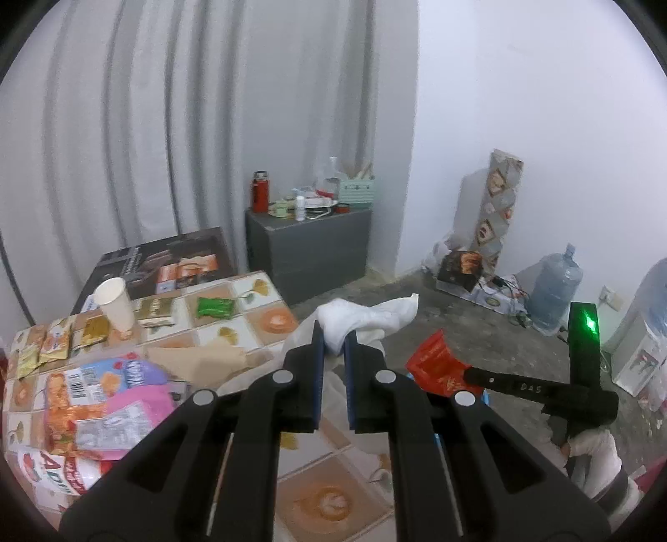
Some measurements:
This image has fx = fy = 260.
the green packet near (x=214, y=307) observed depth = 422mm.
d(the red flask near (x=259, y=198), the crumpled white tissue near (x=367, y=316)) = 1127mm.
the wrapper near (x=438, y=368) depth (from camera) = 241mm.
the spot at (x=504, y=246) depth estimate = 1329mm.
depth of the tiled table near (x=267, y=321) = 431mm.
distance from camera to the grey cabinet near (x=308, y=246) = 1120mm.
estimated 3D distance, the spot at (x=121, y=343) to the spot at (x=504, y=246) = 1765mm.
